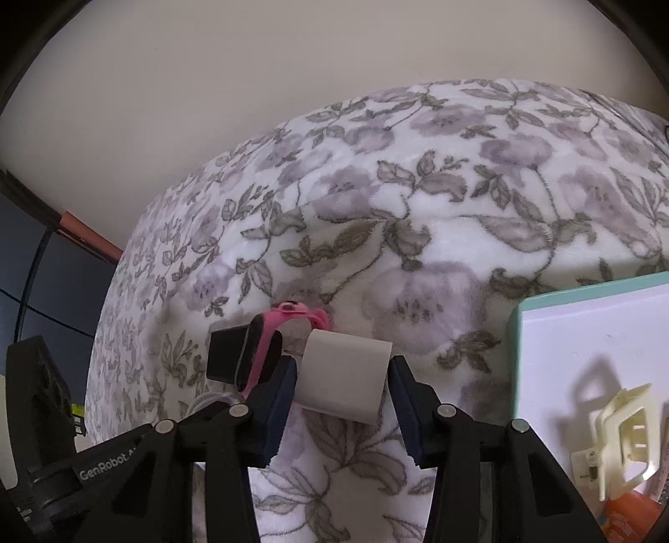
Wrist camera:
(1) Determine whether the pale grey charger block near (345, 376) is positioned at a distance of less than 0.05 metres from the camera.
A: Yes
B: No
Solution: B: No
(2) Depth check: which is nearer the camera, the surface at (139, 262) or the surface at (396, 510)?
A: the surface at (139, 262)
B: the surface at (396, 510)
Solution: B: the surface at (396, 510)
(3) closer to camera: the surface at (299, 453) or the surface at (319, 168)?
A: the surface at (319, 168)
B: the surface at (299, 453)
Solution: B: the surface at (299, 453)
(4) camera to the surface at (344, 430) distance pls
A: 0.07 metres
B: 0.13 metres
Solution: B: 0.13 metres
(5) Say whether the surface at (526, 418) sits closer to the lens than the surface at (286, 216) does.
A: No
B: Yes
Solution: B: Yes
